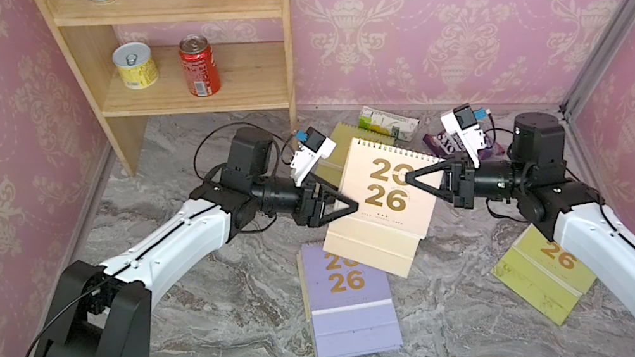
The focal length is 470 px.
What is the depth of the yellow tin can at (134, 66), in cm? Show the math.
Edge pixels: (129, 42), (140, 90)
Actual size ≈ 10.3 cm
Apparent size = √((140 - 129)² + (90 - 42)²) = 49 px
Distance from the camera = focal length × actual size / apparent size = 470 × 10.3 / 49 = 98.8 cm
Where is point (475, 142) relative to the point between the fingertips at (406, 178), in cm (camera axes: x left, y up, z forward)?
-9.5, 5.5, -4.1
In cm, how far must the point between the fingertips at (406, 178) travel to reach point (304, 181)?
16.2
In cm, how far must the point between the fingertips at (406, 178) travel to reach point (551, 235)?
22.2
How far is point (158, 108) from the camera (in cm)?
94.1
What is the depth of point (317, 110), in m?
1.244
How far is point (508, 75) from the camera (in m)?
1.190
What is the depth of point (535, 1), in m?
1.026
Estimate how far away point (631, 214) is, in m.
1.047
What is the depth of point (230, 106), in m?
0.943
